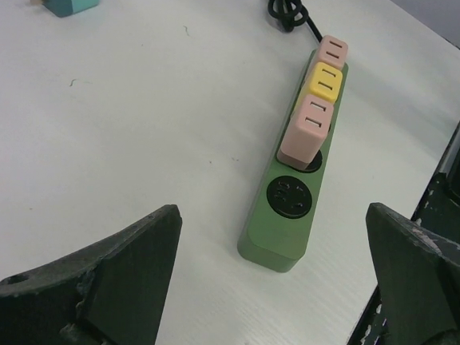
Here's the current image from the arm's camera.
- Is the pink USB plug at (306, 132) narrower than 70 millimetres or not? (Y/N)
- Y
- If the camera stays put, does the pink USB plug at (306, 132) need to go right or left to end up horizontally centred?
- Left
